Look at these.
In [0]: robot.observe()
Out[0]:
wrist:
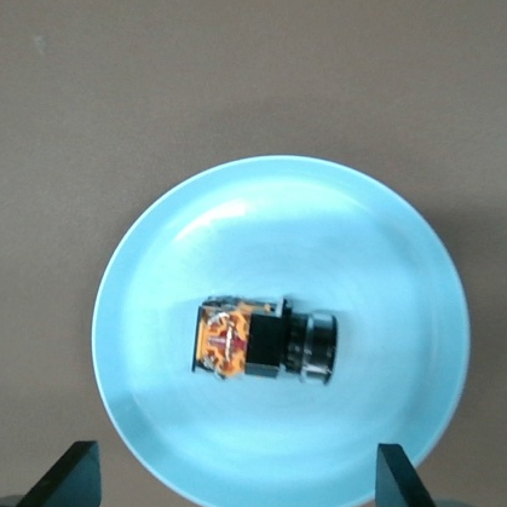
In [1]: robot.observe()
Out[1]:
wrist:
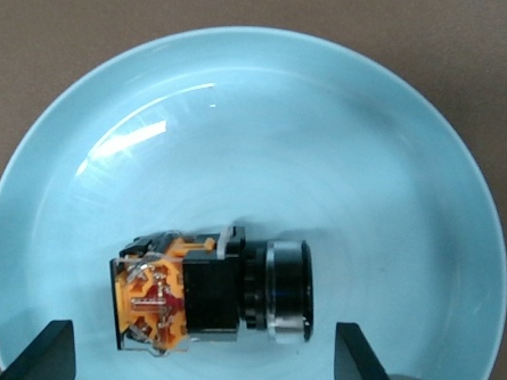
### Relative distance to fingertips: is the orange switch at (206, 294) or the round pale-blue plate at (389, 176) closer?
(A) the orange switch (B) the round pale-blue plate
(A)

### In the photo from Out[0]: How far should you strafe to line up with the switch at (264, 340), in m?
right by 0.009m

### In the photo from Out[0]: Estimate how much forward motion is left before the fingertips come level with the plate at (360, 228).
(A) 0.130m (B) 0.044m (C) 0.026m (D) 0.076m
(D)

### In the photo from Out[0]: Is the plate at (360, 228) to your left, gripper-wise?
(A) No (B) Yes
(A)

